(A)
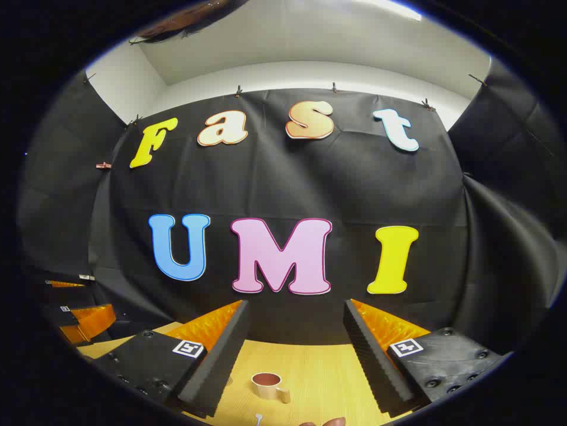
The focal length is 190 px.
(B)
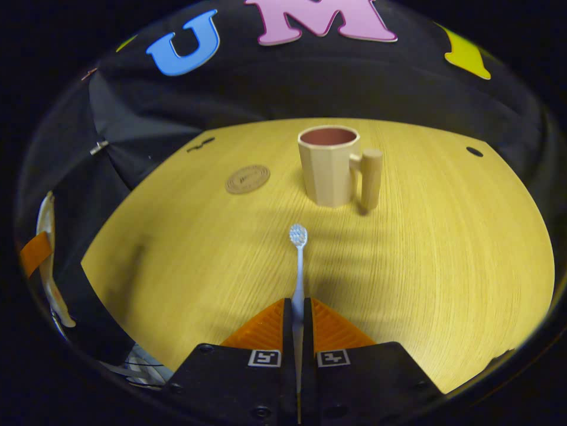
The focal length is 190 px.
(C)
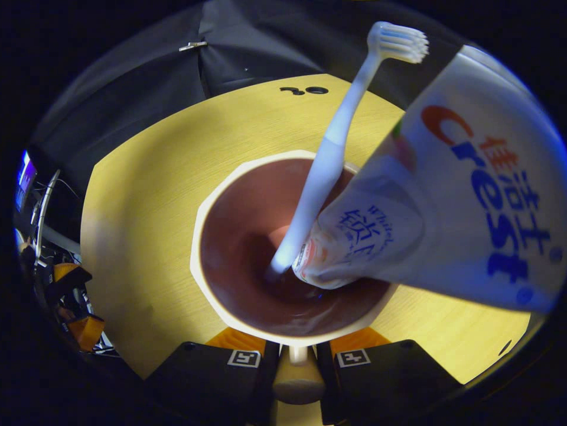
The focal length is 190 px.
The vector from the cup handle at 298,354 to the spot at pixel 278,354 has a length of 0.9 cm.
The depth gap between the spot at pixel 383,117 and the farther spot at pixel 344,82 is 9.2 cm.
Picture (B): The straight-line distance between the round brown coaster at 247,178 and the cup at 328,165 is 19.0 cm.
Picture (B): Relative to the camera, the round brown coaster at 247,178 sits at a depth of 35.4 cm.
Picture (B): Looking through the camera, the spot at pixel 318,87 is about 42.7 cm away.
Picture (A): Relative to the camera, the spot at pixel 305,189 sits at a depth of 66.7 cm.
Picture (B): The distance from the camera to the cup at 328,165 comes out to 20.7 cm.
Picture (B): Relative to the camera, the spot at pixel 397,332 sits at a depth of 12.0 cm.
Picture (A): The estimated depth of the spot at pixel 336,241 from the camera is 62.1 cm.
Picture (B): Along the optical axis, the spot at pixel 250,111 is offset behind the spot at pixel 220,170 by 17.6 cm.
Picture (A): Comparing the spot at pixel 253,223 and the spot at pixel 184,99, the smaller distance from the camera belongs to the spot at pixel 253,223.
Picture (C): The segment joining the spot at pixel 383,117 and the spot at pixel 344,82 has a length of 21.7 cm.
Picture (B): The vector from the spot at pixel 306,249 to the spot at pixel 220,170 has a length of 30.2 cm.
